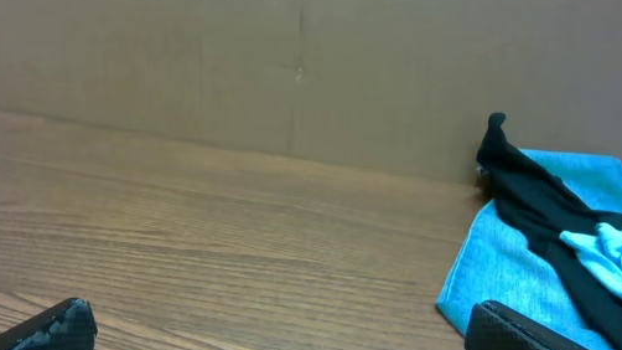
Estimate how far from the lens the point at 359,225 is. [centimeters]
approx. 48.6 cm
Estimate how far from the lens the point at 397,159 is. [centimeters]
approx. 62.3 cm
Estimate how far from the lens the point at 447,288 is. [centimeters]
approx. 39.2 cm
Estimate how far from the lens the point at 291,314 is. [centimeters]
approx. 34.3 cm
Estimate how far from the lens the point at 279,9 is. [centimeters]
approx. 55.3 cm
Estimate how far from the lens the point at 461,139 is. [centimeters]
approx. 59.8 cm
